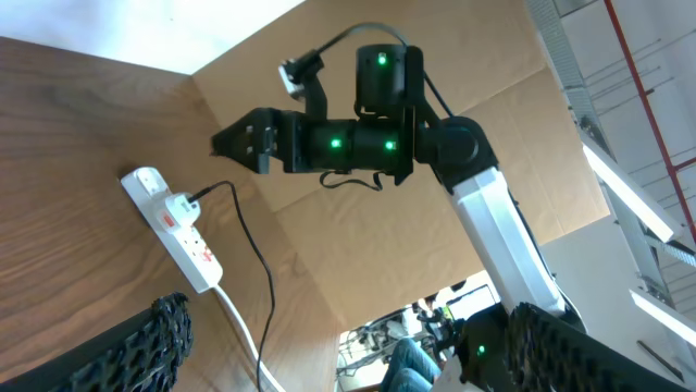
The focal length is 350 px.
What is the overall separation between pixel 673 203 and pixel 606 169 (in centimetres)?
76.0

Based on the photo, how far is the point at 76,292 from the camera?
1.209 ft

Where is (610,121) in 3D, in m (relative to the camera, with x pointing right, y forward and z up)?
(1.937, 2.604, 0.554)

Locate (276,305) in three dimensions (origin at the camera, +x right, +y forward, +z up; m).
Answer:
(-0.156, 0.745, -0.231)

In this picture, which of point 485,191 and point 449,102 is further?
point 449,102

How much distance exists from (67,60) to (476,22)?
2.561 feet

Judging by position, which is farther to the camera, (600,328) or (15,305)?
(600,328)

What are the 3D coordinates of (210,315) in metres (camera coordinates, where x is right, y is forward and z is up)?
(-0.217, 0.544, -0.185)

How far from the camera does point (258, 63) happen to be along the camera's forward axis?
33.47 inches

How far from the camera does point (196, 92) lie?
86.3 cm

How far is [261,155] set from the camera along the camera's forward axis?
0.362 meters

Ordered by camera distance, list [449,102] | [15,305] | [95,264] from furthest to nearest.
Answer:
[449,102] > [95,264] > [15,305]

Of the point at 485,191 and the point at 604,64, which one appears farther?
the point at 604,64

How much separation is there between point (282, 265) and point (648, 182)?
3046mm

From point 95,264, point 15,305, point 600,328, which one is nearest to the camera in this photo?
point 15,305

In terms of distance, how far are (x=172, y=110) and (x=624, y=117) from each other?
3064mm

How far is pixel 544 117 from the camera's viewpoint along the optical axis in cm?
83.5

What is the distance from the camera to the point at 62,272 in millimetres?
364

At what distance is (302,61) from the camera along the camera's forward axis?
1.295ft

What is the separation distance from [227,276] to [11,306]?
1.112ft

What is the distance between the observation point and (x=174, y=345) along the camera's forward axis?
0.300 ft

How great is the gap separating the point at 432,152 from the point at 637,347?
14.033 ft

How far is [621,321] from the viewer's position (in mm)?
3301
